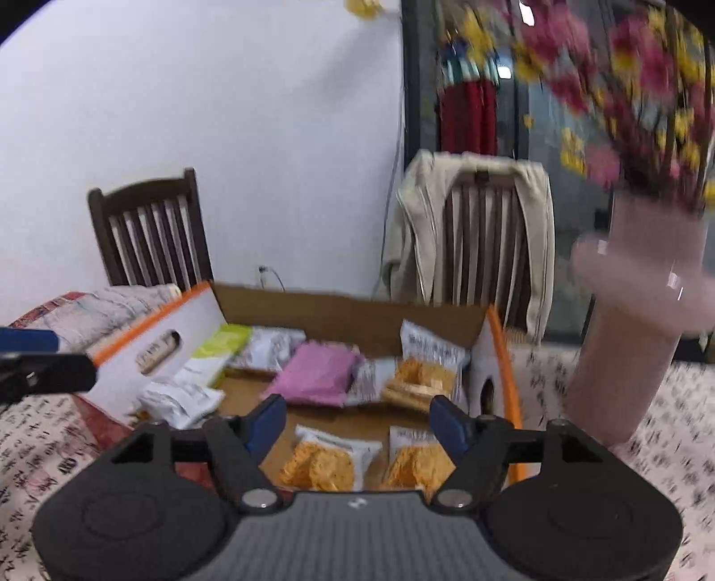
depth gap the surface at 307,155 vs the surface at 587,382	1.239 meters
nearest to cam (the surface at 240,109|the surface at 341,144)	the surface at 240,109
the surface at 497,532 distance to camera	0.044 meters
more remote of the surface at 313,146 and the surface at 576,436	the surface at 313,146
3D dist the surface at 313,146 to the surface at 587,382	1.577 meters
d(the surface at 341,144, the surface at 307,155)	0.177 meters
range the surface at 240,109 to the surface at 576,436	1.455 meters
